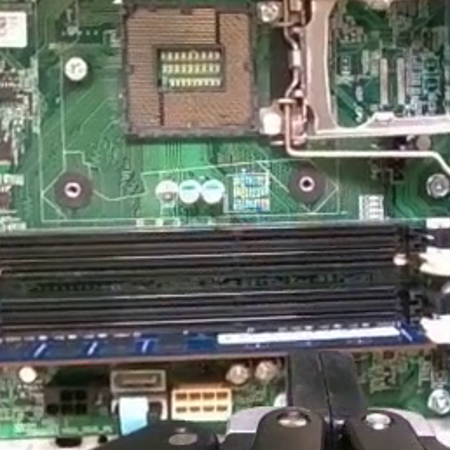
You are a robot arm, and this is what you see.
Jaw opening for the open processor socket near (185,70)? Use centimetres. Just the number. 4.0
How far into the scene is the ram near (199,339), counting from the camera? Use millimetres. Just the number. 210
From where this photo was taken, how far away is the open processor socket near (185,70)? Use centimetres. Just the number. 21.9
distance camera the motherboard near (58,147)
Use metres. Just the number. 0.219
